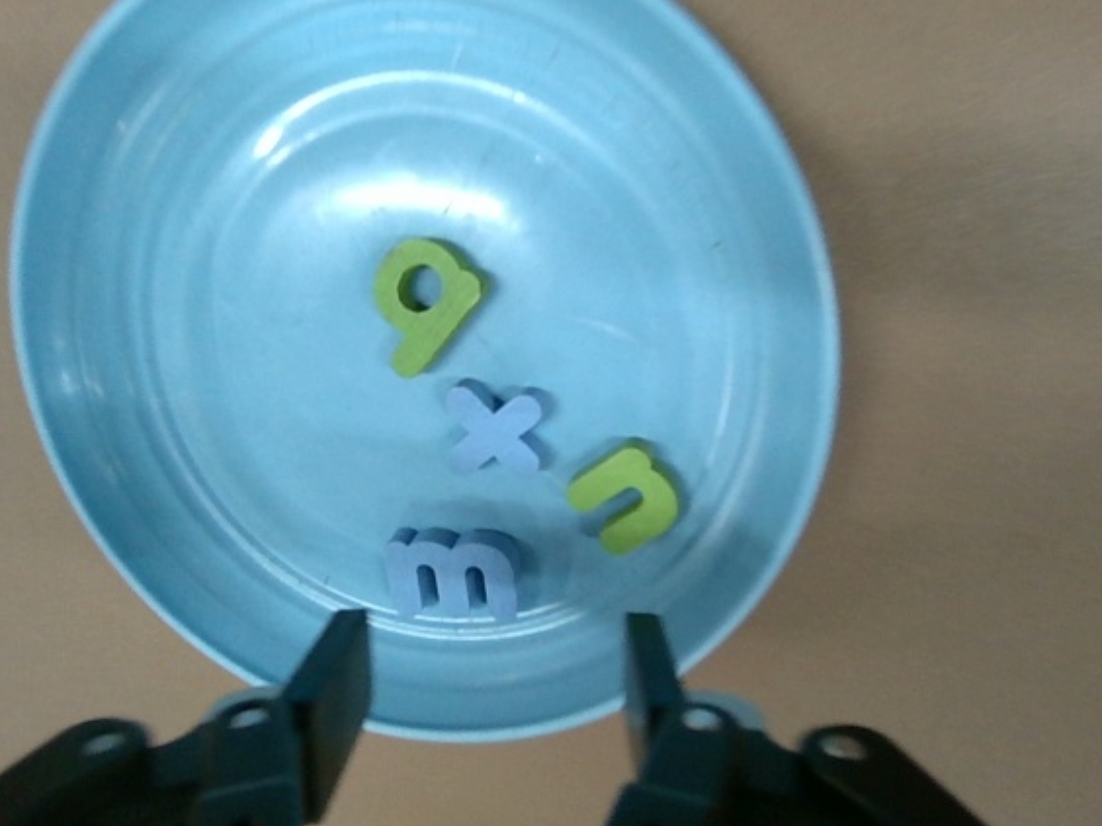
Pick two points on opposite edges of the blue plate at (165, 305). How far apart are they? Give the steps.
Physical span ≈ 19.6 cm
Edge pixels: (14, 328), (837, 328)
Span in the image = 837 - 14 = 823 px
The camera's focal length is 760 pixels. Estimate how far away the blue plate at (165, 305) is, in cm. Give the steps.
Distance = focal length · physical span / span in the image = 760 · 19.6 / 823 = 18.1 cm
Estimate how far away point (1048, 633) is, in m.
0.190
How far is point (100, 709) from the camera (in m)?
0.259
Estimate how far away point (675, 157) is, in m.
0.162
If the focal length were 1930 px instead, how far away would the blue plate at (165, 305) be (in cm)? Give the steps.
Distance = focal length · physical span / span in the image = 1930 · 19.6 / 823 = 46.0 cm
